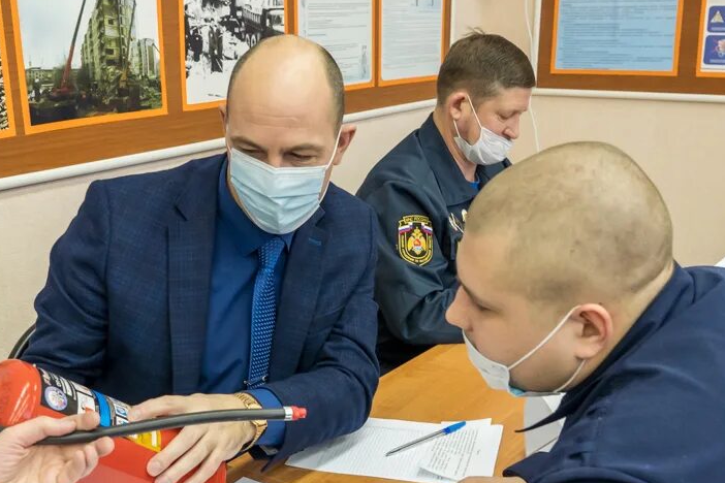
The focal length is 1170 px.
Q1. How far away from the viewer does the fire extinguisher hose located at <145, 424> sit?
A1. 47 inches

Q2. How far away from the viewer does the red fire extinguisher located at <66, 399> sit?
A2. 46 inches

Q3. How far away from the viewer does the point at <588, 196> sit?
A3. 43 inches

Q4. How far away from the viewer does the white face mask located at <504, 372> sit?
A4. 50 inches

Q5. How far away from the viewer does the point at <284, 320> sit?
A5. 66 inches

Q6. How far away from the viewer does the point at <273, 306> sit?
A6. 67 inches

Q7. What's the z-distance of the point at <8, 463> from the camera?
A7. 45 inches

